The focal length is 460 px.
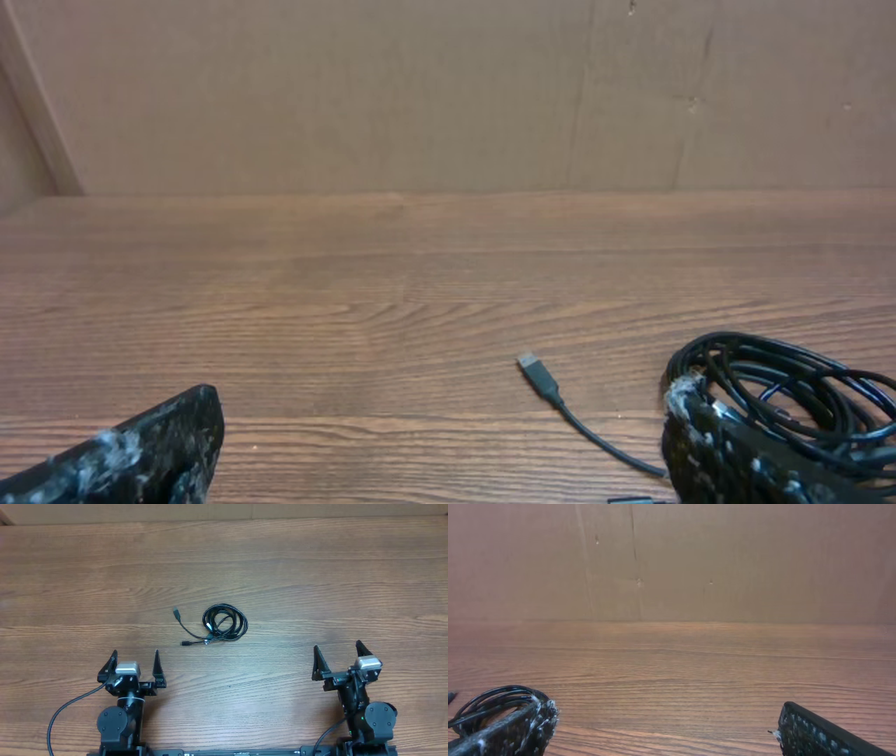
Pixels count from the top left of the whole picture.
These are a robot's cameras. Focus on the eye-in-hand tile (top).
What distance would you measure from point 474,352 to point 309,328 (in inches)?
5.35

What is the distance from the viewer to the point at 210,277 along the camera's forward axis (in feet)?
1.442

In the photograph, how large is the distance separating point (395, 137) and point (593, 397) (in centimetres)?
40.6

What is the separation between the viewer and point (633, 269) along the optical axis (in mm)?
444

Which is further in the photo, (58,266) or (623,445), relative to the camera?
(58,266)

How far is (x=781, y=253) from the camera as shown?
0.471 metres

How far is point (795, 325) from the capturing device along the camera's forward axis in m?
0.370

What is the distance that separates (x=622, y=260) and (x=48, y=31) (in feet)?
2.273

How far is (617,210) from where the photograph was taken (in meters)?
0.562

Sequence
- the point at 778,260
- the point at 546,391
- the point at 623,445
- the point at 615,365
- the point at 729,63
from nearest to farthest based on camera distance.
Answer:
the point at 623,445 → the point at 546,391 → the point at 615,365 → the point at 778,260 → the point at 729,63

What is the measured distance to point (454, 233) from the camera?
1.688 ft

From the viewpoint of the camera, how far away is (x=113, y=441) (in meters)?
0.067

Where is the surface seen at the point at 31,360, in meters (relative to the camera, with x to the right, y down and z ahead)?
(-0.319, 0.082, 0.344)

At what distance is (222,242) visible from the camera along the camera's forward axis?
501 mm

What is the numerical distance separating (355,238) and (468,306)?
0.571ft

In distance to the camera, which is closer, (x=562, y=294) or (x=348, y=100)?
(x=562, y=294)

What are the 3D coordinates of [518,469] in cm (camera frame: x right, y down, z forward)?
(4.0, 12.5, 26.2)
